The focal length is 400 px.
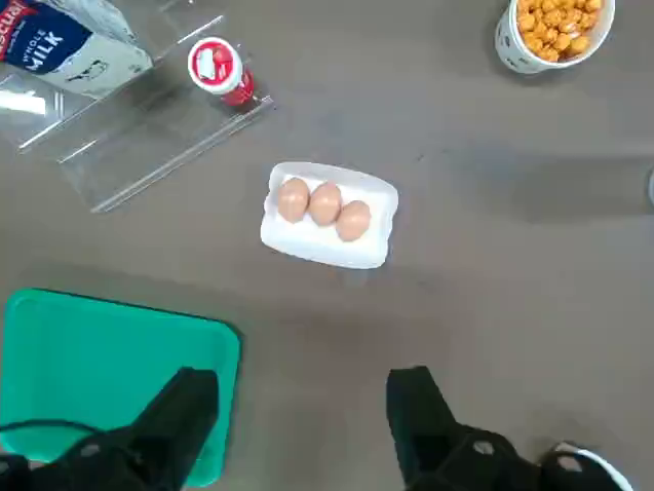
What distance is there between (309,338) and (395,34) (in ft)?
1.411

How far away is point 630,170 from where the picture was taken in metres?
0.534

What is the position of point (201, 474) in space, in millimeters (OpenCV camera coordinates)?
(-190, 347, 596)

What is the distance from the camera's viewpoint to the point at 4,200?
55.6 centimetres

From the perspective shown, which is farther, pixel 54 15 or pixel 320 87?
pixel 320 87

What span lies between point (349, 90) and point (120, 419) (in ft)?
1.936

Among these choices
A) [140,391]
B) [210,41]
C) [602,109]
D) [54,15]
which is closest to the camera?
[54,15]

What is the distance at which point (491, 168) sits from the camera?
0.538 m

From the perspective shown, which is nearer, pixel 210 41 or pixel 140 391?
pixel 210 41

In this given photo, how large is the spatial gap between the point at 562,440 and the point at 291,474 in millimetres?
423

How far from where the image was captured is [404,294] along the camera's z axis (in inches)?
22.32

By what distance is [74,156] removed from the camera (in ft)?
1.786

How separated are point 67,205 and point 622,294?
79.9 centimetres

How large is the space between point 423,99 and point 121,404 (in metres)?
0.624

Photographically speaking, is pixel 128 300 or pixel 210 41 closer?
pixel 210 41

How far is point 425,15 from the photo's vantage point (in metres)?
0.509

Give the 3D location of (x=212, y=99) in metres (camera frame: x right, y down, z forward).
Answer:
(-0.153, -0.195, 0.530)

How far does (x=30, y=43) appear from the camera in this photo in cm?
30.6

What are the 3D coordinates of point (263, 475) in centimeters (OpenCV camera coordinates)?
(-10.0, 36.0, 61.6)

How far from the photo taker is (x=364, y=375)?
1.926 feet

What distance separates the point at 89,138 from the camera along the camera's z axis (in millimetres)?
540

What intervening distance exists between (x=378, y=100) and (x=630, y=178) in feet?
1.187

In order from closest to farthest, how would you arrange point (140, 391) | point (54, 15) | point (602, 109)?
point (54, 15), point (602, 109), point (140, 391)
